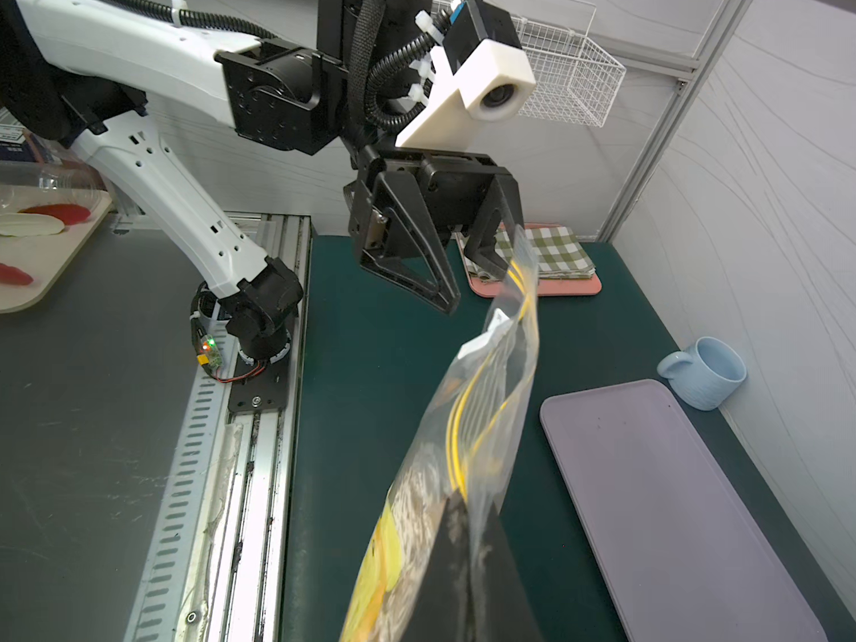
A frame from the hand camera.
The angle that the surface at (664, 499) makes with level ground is 1 deg.
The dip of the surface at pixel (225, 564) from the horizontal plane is 0 deg.
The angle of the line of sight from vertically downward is 42 deg.
